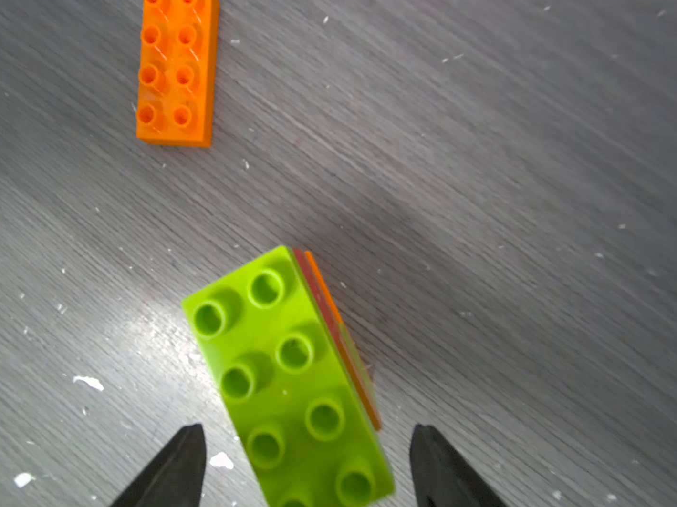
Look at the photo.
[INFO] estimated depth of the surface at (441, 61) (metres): 0.142
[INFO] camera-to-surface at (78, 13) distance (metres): 0.150
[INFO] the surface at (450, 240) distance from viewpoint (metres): 0.142
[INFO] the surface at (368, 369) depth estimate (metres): 0.143
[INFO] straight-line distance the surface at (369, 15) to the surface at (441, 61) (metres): 0.037
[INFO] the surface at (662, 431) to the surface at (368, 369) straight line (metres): 0.120
